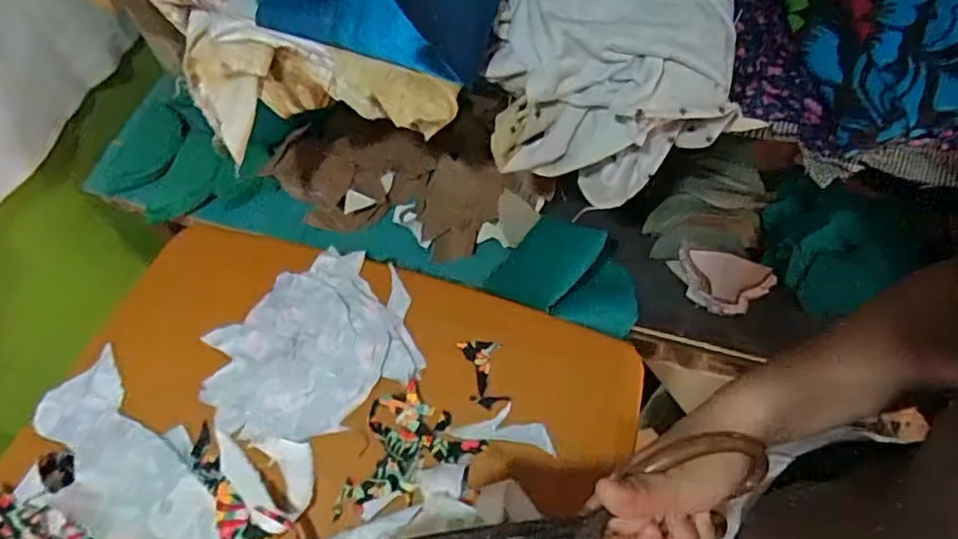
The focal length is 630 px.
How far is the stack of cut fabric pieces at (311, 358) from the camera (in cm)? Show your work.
Edges: (214, 425), (406, 288)
Actual span ≈ 20.5 cm
Span in the image = √((406 - 214)² + (425 - 288)²) = 236 px
Depth = focal length · actual span / span in the image = 630 · 20.5 / 236 = 54.7 cm
